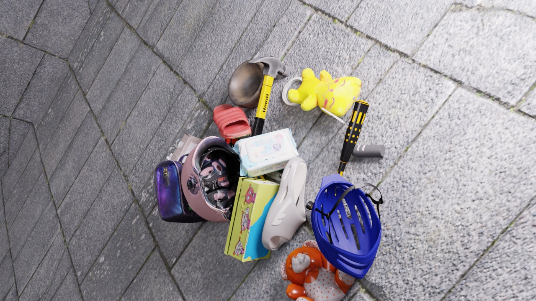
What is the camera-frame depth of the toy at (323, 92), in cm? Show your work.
Edges: (288, 89), (352, 104)
Physical span across the view ≈ 18.5 cm
Span in the image = √((352 − 288)² + (104 − 89)²) = 66 px
Focal length ≈ 380 px
Distance from the camera = focal length × physical span ÷ span in the image = 380 × 18.5 ÷ 66 = 106.5 cm
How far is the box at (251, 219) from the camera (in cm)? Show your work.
Edges: (261, 178), (245, 261)
Physical span across the view ≈ 23.7 cm
Span in the image = √((261 − 245)² + (261 − 178)²) = 85 px
Distance from the camera = focal length × physical span ÷ span in the image = 380 × 23.7 ÷ 85 = 106.0 cm
